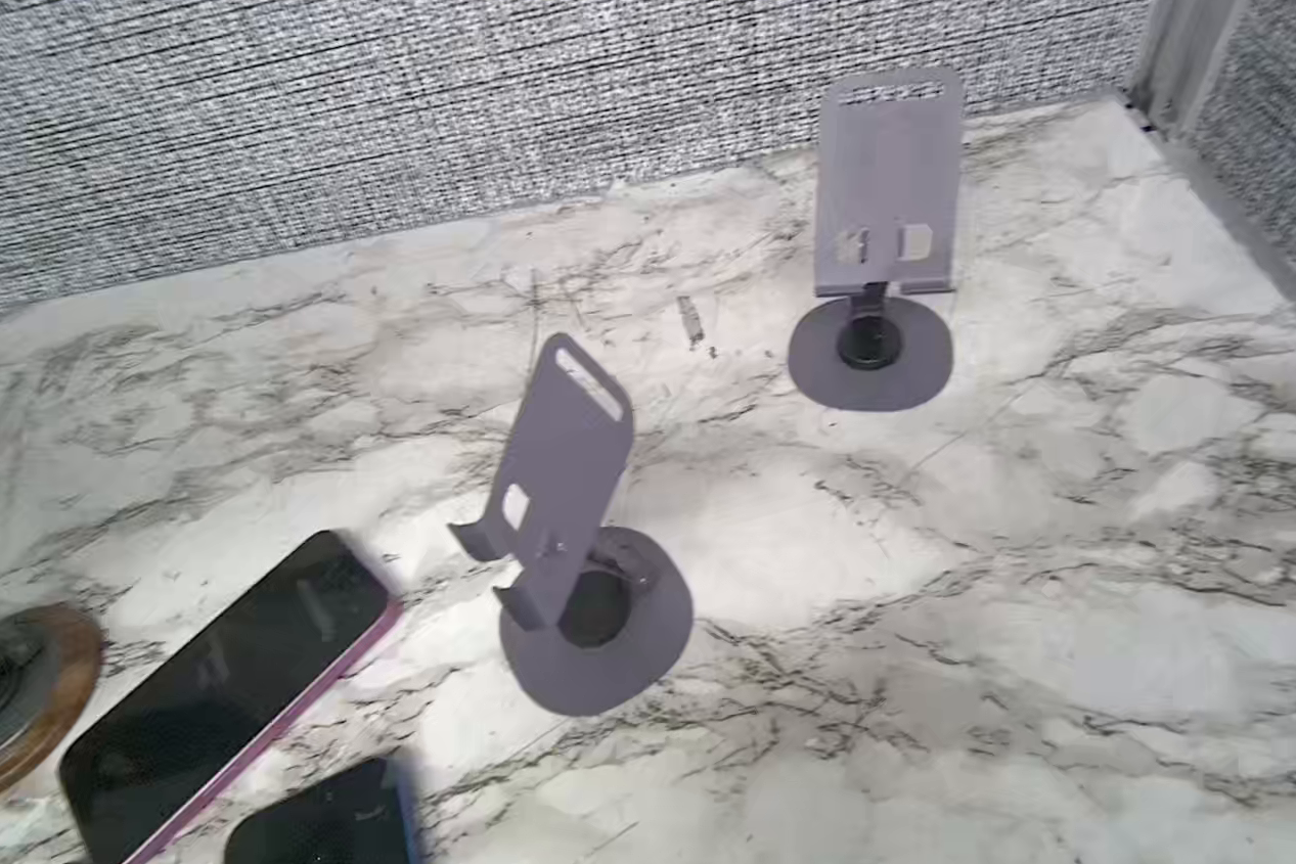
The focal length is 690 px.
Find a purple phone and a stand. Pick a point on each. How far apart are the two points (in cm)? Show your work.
Purple phone: at (180, 736), depth ~ 30.3 cm
Stand: at (595, 621), depth ~ 29.7 cm
Offset in the image plane ~ 19.0 cm
Depth offset = 30.3 - 29.7 = 0.6 cm
Distance = sqrt(offset in the image plane**2 + depth offset**2) = sqrt(19.0**2 + 0.6**2) = 19.0 cm
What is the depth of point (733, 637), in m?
0.291
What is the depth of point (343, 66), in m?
0.447
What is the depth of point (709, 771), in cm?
26.2
